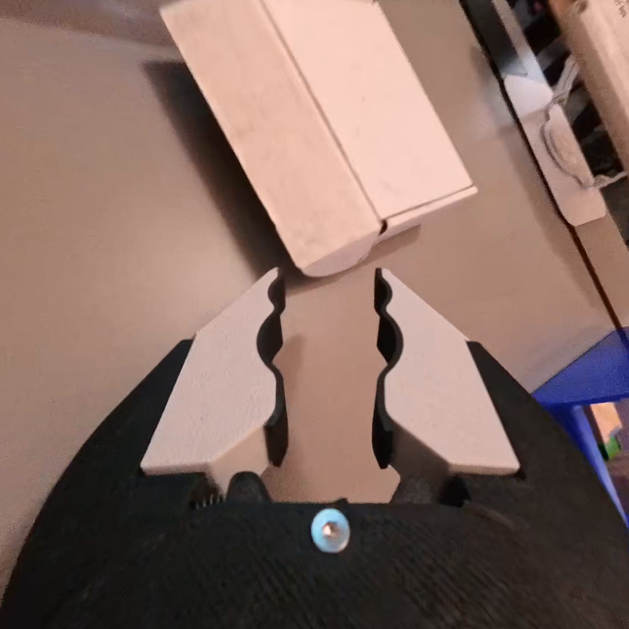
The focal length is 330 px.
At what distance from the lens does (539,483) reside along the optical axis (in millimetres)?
59

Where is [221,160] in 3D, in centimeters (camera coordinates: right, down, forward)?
(-5.5, -9.3, 19.7)

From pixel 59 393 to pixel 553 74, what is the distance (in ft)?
6.769

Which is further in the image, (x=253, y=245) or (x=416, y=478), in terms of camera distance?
(x=253, y=245)

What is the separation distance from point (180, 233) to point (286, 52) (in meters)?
0.111

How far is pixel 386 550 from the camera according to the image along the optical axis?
49mm

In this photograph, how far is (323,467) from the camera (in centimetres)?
18.4

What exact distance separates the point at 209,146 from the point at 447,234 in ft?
0.668

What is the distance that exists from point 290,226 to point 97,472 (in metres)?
0.131

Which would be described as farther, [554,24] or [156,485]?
[554,24]

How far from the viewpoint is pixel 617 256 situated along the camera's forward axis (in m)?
0.471

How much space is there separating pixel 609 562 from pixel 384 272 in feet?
0.320

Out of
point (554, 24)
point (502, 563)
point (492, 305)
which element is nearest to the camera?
point (502, 563)

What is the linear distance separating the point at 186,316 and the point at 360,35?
0.204 m

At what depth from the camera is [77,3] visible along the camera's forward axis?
0.178 m

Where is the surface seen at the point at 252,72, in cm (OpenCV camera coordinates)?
(-3.2, -12.6, 16.7)

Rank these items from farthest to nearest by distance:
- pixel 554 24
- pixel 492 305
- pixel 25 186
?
pixel 554 24 > pixel 492 305 > pixel 25 186

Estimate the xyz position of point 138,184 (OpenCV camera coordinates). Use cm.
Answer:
(-9.0, -6.7, 17.1)

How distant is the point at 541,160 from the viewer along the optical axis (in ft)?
1.351

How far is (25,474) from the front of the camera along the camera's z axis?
0.130m

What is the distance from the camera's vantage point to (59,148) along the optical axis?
0.158 m

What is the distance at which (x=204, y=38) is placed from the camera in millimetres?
166
